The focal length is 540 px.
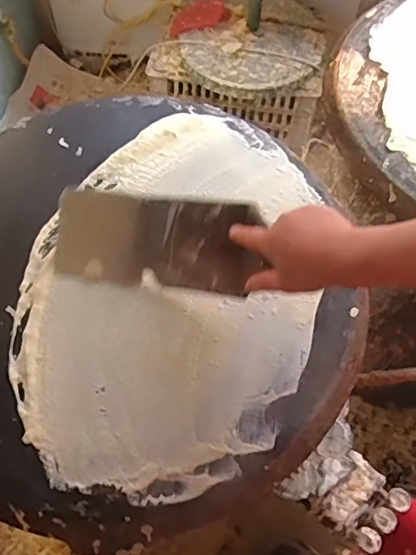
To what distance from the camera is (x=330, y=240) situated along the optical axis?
51.6 centimetres

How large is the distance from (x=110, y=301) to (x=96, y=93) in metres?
1.42

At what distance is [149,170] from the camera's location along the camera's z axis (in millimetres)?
789

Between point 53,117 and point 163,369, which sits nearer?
point 163,369

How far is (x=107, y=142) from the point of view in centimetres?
82.6

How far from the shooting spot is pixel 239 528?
1.23 metres

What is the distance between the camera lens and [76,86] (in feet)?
6.25

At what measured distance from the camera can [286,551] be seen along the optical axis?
3.966 feet

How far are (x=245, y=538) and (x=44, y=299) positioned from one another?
839 mm

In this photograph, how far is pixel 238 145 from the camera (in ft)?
2.72

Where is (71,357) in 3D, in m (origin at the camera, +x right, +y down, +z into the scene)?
(-0.165, 0.096, 0.644)

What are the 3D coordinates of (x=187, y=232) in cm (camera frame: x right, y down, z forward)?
(-2.6, -5.5, 66.4)

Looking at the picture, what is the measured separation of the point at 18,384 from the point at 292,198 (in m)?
0.44

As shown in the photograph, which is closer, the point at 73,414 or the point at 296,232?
the point at 296,232

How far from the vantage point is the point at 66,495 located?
583 millimetres

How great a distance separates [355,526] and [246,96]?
3.861 ft

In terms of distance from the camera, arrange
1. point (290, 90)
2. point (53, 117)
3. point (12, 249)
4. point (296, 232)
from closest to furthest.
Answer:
point (296, 232)
point (12, 249)
point (53, 117)
point (290, 90)

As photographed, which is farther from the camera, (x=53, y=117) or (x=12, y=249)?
(x=53, y=117)

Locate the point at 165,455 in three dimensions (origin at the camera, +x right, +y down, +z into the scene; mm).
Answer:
(-48, 198, 602)

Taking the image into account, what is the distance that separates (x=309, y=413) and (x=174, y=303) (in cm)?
20.6

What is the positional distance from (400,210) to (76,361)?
50.6 cm

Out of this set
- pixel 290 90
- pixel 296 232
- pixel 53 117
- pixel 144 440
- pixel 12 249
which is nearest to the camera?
pixel 296 232

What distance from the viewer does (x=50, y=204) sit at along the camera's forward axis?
0.75 metres
